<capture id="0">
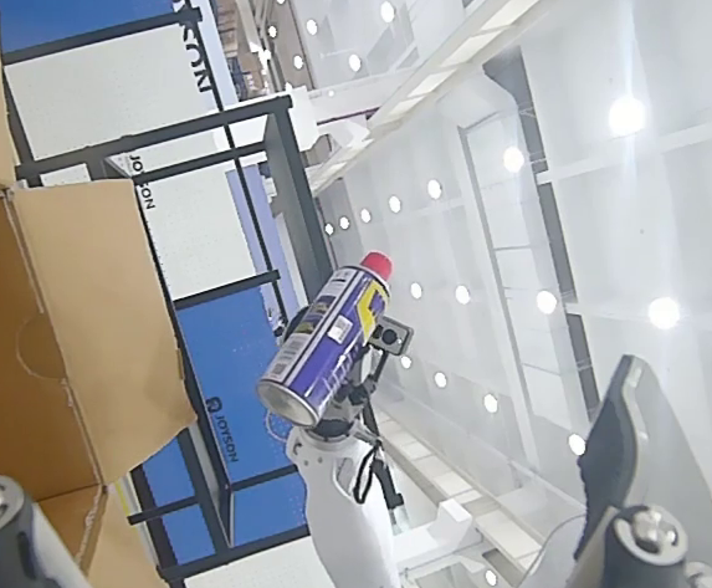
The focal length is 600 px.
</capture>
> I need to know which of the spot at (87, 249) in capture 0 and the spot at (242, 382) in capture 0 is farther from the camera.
spot at (242, 382) in capture 0
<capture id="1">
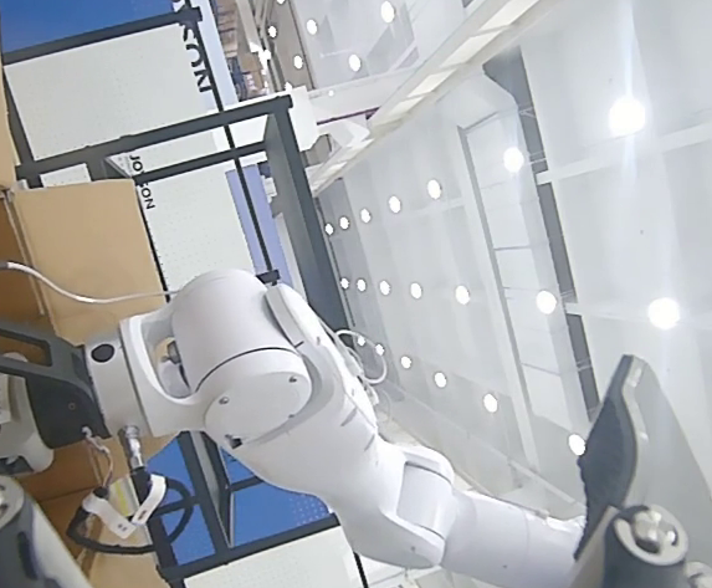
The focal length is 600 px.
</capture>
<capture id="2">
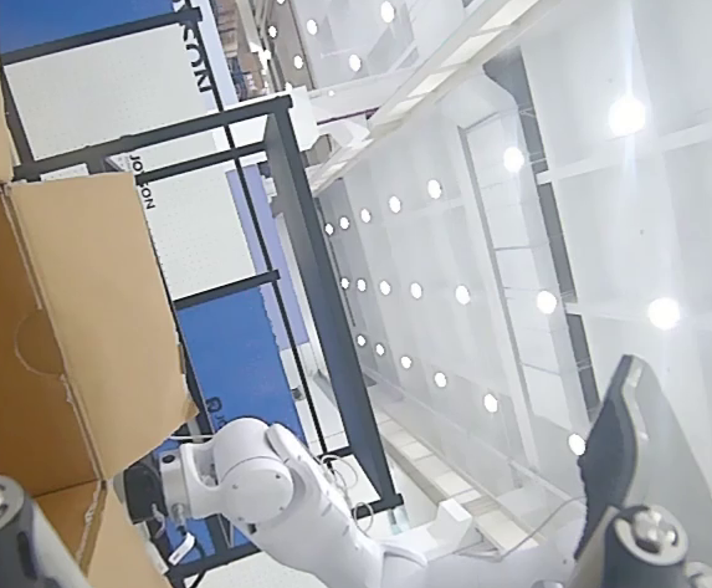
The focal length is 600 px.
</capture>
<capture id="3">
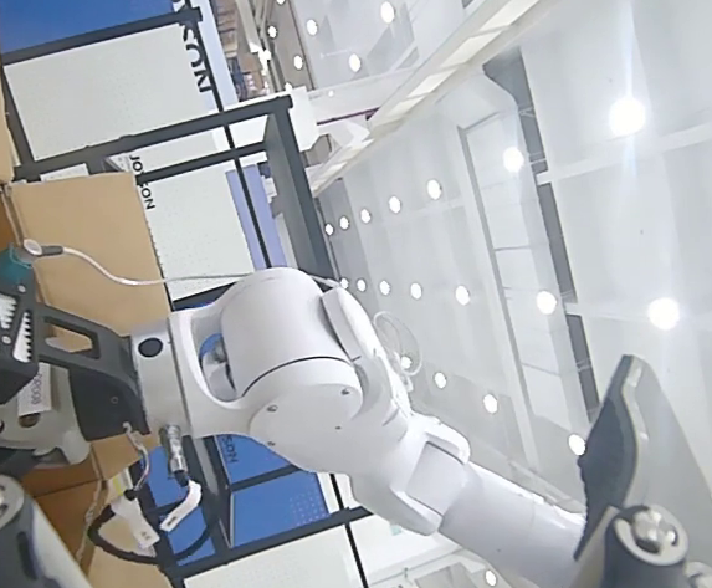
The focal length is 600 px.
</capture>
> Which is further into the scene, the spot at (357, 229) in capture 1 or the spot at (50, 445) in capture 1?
spot at (357, 229) in capture 1
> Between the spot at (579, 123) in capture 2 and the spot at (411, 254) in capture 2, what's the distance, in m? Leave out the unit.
3.01
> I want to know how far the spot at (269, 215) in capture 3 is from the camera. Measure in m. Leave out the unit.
3.20
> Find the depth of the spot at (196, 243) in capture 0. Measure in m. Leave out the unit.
3.02
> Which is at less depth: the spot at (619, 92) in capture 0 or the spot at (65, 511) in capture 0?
spot at (65, 511) in capture 0
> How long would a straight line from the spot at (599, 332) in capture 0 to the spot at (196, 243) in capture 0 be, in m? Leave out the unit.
4.60
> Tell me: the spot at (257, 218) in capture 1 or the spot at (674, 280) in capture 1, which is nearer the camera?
spot at (257, 218) in capture 1
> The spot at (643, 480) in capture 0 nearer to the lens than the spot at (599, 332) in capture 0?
Yes
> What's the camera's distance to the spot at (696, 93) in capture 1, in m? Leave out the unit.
4.82
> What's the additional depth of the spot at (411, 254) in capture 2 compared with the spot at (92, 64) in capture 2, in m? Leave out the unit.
5.40
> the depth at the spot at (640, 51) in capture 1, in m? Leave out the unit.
5.13
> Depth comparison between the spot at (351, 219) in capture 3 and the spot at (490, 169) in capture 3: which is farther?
spot at (351, 219) in capture 3
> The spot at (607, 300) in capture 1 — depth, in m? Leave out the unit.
6.01
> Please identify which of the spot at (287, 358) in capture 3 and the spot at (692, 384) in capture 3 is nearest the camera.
spot at (287, 358) in capture 3
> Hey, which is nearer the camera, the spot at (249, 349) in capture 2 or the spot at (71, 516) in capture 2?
spot at (71, 516) in capture 2
